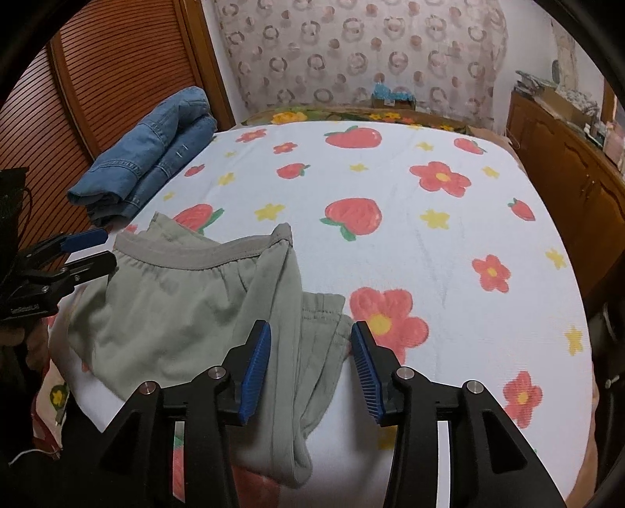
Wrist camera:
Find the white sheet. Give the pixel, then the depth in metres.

(449, 234), 0.178 m

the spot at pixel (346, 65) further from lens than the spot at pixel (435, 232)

Yes

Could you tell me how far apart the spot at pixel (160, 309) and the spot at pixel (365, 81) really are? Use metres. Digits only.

2.027

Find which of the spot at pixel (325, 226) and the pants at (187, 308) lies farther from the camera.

spot at pixel (325, 226)

